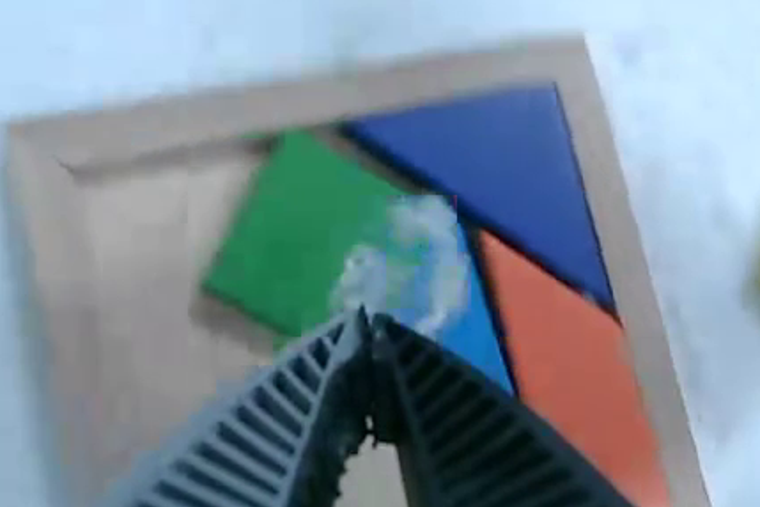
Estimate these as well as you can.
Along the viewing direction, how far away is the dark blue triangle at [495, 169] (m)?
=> Maybe 0.156 m.
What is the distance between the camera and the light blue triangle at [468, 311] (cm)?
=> I'd say 15.1 cm.
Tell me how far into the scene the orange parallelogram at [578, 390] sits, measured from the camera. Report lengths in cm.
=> About 15.3 cm.
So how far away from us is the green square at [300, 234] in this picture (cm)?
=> Close to 14.7 cm.
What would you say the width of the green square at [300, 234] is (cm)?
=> About 2.1 cm.
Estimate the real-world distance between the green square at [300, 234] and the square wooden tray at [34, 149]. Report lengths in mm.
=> Around 49 mm, point to point.
